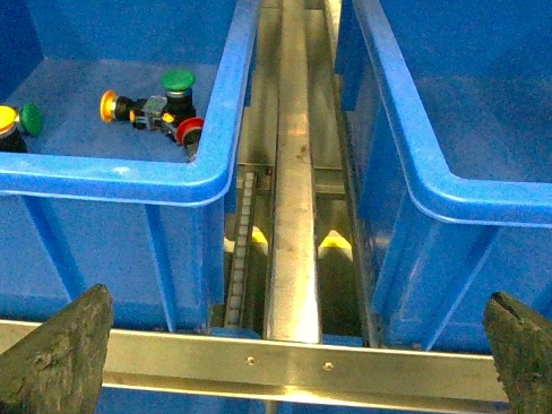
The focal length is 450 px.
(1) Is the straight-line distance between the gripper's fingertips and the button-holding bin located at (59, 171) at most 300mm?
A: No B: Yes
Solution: B
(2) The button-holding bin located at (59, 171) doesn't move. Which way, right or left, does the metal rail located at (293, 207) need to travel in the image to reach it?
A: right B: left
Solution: B
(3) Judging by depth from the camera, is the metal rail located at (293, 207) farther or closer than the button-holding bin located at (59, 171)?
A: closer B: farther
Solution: B
